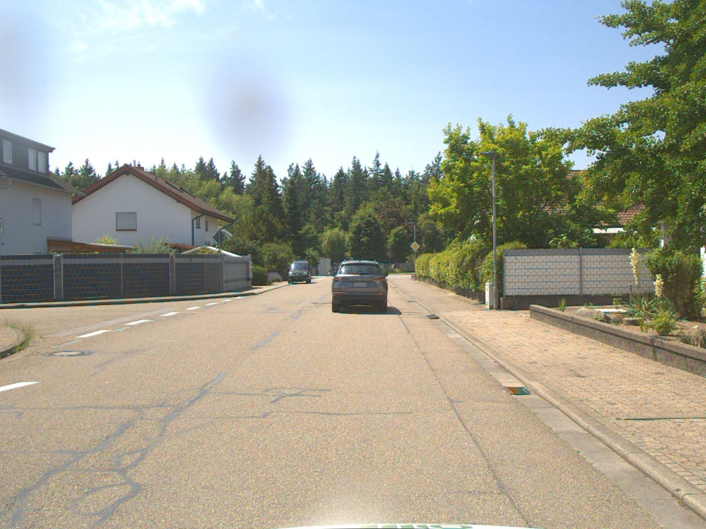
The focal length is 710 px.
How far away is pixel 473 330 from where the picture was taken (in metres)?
15.6

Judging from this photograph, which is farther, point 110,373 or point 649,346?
point 649,346

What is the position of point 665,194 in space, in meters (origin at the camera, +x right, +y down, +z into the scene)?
(5.02, -1.08, 11.28)

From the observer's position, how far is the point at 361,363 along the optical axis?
35.6 feet

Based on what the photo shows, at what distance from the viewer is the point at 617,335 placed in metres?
12.3

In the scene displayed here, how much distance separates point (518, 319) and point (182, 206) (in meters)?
38.5

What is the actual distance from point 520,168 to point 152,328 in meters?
14.9

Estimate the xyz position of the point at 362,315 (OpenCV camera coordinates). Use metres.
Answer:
(0.29, 1.44, 21.09)

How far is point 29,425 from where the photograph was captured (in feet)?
23.0

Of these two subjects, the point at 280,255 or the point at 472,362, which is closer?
the point at 472,362

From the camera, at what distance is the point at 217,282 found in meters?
38.1

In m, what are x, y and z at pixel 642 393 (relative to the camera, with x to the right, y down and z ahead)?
(3.31, 1.41, 8.06)

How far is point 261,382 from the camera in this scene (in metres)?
9.16

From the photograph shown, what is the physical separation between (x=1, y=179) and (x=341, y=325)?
25.6m

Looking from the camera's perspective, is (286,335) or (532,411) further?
(286,335)

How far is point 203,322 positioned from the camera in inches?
730

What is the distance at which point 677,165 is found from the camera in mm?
12000

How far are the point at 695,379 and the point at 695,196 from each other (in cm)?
272

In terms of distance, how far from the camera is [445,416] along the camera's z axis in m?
7.02

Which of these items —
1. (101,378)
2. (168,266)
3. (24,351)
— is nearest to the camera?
(101,378)

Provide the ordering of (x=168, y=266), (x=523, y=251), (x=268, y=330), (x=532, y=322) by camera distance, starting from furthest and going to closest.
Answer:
(x=168, y=266) > (x=523, y=251) > (x=532, y=322) > (x=268, y=330)

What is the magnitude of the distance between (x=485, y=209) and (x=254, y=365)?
61.4ft

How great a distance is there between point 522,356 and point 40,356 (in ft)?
26.1
